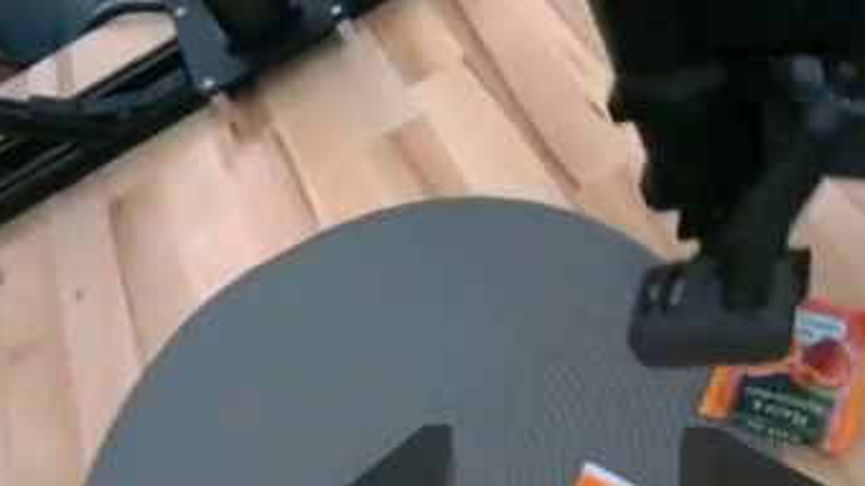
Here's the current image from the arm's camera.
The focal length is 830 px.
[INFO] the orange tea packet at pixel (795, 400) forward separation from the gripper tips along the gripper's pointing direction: 0.239 m
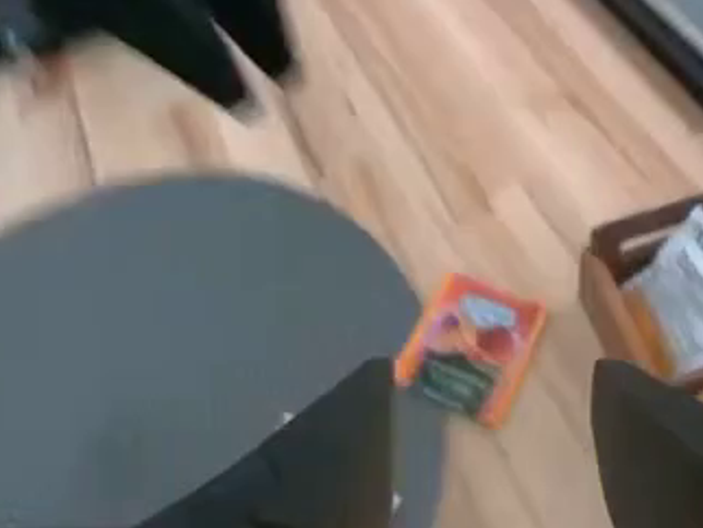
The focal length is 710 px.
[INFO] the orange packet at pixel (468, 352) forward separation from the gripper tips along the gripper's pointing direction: 0.255 m
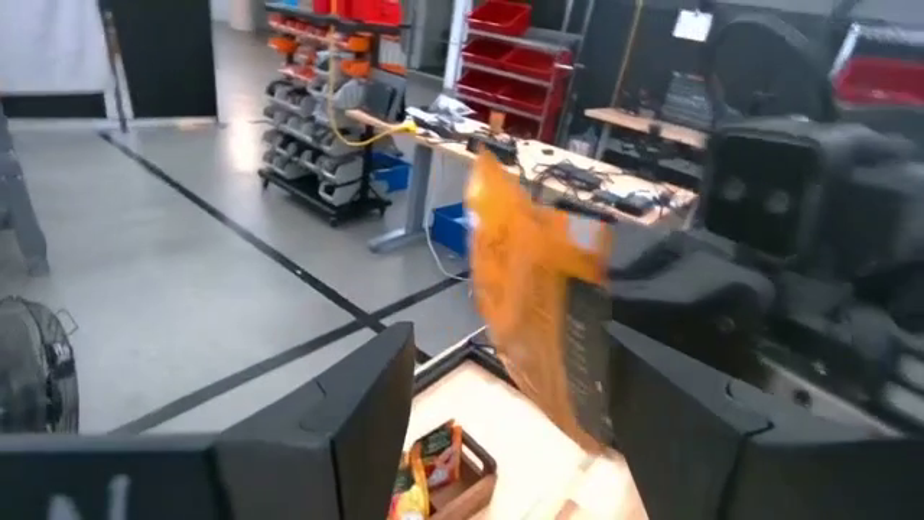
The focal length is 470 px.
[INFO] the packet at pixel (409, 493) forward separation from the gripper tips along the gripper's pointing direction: 0.270 m
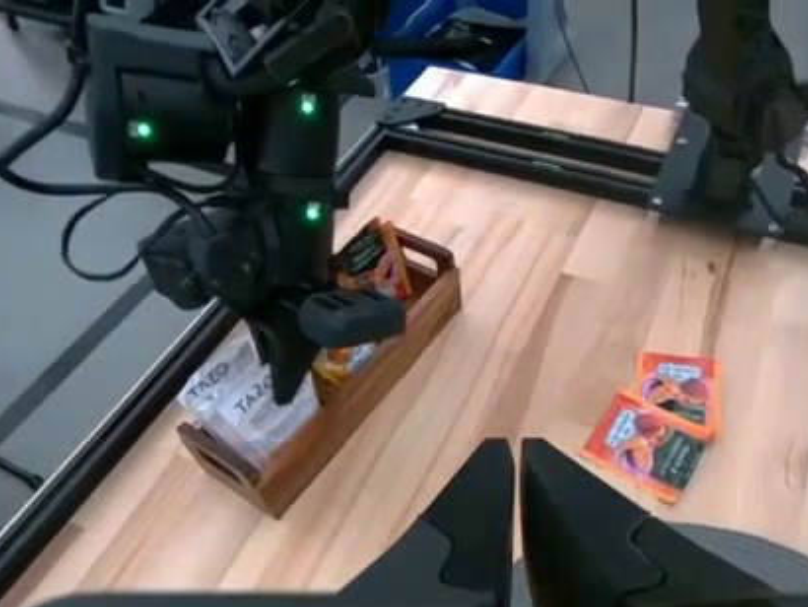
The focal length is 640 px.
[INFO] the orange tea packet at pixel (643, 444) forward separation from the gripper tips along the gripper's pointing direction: 0.326 m
